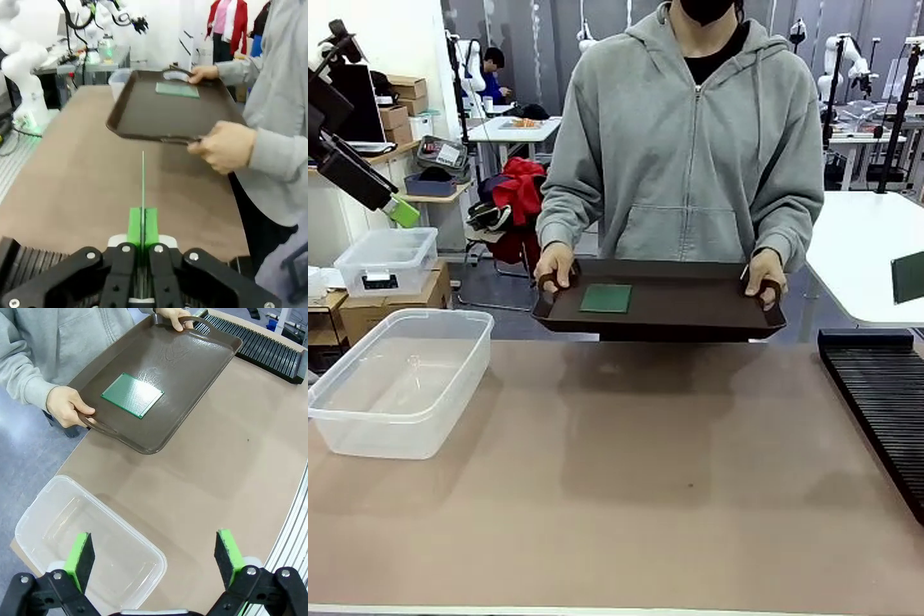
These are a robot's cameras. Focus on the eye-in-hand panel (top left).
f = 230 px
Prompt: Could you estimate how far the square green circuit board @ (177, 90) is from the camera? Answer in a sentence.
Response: Measured from the camera, the square green circuit board @ (177, 90) is 62.8 cm away.

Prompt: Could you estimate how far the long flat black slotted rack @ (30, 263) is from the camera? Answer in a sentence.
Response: Measured from the camera, the long flat black slotted rack @ (30, 263) is 35.9 cm away.

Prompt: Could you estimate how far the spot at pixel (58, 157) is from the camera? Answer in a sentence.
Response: Measured from the camera, the spot at pixel (58, 157) is 65.4 cm away.

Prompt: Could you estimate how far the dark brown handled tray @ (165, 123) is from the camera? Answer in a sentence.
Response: Measured from the camera, the dark brown handled tray @ (165, 123) is 48.7 cm away.

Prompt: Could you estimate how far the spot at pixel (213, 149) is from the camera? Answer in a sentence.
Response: Measured from the camera, the spot at pixel (213, 149) is 36.2 cm away.

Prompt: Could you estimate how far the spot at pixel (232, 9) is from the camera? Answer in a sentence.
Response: Measured from the camera, the spot at pixel (232, 9) is 211.3 cm away.

